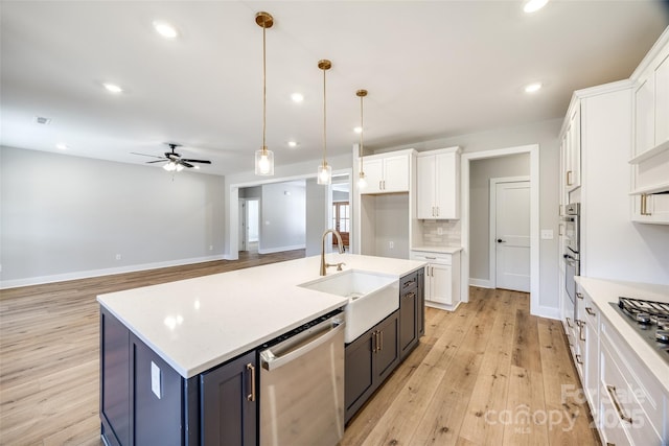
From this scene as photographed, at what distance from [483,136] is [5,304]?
7720 millimetres

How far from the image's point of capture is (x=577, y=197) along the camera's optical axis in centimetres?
234

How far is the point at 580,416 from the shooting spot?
1.82m

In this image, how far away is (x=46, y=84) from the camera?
2.59 m

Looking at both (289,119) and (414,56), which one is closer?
(414,56)

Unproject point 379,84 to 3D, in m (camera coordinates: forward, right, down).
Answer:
(2.55, 0.44, -1.33)

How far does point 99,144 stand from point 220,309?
5267 millimetres

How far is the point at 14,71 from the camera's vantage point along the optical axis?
237cm

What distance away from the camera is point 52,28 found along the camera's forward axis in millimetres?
1837

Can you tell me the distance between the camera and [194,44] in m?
1.99

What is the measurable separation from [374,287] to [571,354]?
200 centimetres

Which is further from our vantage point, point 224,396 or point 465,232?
point 465,232

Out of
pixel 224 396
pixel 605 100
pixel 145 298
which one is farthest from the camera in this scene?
pixel 605 100

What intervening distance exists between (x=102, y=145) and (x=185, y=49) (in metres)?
4.13

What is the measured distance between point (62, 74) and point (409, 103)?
11.1ft

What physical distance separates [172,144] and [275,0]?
404cm

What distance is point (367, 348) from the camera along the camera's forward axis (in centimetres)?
183

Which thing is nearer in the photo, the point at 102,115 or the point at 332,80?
the point at 332,80

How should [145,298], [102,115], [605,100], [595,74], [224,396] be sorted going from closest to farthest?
[224,396] < [145,298] < [605,100] < [595,74] < [102,115]

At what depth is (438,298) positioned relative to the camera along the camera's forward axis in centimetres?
381

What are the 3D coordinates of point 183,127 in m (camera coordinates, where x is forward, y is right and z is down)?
(3.90, -2.21, -1.39)

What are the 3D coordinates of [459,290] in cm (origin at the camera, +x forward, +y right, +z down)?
(406, 191, 104)

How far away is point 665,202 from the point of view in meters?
1.51
